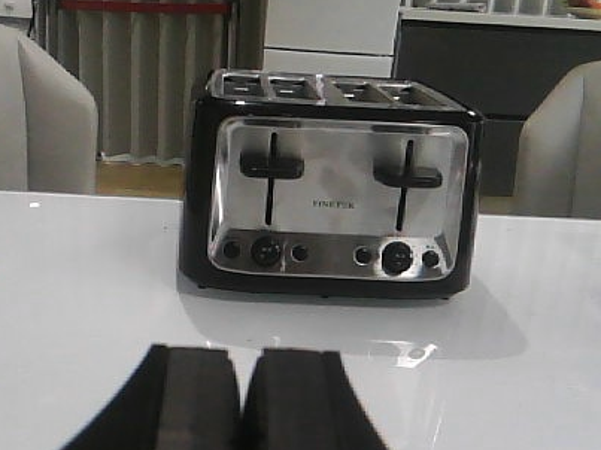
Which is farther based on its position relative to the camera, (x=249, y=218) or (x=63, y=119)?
(x=63, y=119)

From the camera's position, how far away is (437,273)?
65.8 centimetres

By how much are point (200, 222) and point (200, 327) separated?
0.309 ft

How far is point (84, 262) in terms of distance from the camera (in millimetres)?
705

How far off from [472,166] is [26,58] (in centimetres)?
121.2

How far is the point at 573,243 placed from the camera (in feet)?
2.893

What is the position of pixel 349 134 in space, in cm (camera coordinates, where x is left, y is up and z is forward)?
(-4.1, 7.6, 62.1)

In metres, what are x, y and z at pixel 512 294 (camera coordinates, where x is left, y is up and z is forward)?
(-0.202, -0.067, 0.721)

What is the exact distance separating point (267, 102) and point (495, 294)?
0.959ft

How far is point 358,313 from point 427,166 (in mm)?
140

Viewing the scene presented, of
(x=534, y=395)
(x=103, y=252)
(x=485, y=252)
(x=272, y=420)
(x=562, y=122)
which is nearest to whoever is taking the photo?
(x=272, y=420)

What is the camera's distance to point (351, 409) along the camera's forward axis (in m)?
0.100

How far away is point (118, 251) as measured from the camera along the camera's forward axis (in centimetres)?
74.3

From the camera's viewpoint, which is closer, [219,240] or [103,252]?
[219,240]

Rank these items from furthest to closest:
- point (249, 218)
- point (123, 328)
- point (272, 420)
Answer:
point (249, 218) > point (123, 328) > point (272, 420)

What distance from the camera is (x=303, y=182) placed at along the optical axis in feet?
2.069

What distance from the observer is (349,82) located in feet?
2.619

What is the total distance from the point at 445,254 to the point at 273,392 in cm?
56.9

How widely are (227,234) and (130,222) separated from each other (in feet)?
0.769

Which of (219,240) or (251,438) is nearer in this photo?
(251,438)

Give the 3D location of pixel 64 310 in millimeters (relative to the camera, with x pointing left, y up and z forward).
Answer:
(198, -72, 601)

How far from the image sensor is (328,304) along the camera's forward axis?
65.7 cm

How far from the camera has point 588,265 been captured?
0.813 metres
